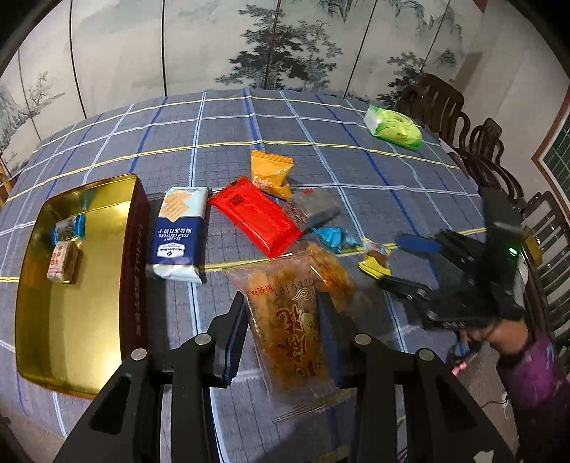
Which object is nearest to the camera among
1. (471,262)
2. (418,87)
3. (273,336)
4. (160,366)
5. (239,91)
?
(160,366)

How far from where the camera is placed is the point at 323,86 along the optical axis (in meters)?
0.961

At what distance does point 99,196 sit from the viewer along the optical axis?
0.682 feet

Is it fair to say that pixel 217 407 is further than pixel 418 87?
No

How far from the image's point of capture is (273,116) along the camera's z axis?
40.5 centimetres

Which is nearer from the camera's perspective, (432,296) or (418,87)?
(432,296)

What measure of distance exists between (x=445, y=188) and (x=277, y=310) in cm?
49.3

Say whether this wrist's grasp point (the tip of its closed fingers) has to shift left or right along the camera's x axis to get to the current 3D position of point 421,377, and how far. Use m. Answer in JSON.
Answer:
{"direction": "right", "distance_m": 0.045}

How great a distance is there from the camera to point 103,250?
199 millimetres

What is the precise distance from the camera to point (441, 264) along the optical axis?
270 millimetres

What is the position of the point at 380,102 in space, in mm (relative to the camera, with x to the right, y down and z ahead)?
(628, -907, 1112)

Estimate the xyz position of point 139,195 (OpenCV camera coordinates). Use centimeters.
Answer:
(-16.0, -5.2, 20.3)

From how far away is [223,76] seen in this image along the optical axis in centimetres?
78.7

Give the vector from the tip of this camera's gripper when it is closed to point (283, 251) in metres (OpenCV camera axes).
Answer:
(0.000, -0.024, 0.104)

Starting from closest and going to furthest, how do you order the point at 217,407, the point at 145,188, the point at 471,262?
the point at 217,407, the point at 471,262, the point at 145,188

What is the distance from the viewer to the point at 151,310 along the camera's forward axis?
0.180 metres

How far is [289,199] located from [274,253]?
6.0 cm

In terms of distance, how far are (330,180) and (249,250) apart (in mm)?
171

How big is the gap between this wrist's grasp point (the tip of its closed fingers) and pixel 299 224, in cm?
12.3

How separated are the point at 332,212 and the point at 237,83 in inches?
38.22

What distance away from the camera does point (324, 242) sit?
0.766 ft

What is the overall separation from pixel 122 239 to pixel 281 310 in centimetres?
22.0

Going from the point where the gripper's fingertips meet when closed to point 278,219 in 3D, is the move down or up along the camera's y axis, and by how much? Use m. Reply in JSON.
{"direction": "up", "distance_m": 0.060}

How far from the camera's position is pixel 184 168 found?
0.286 m

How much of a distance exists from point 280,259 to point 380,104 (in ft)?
4.897

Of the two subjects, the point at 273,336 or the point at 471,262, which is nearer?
the point at 273,336

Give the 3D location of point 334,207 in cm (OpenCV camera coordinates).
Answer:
(6.0, -4.1, 25.2)
